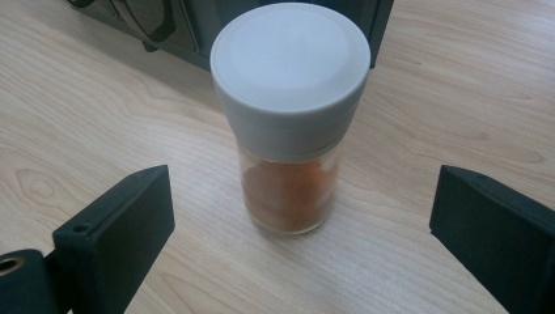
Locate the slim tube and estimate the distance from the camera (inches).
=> I can't spot any slim tube.
What is the true 3D distance from pixel column 140, row 300 to pixel column 320, row 285 (inches)?
=> 4.3 inches.
Based on this photo, what's the distance between pixel column 406, row 151 and pixel column 81, row 85 (inches)?
=> 11.7 inches.
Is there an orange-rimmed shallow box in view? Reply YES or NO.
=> NO.
Does the photo show a jar? Reply YES or NO.
=> YES.
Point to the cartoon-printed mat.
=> I don't see a cartoon-printed mat.
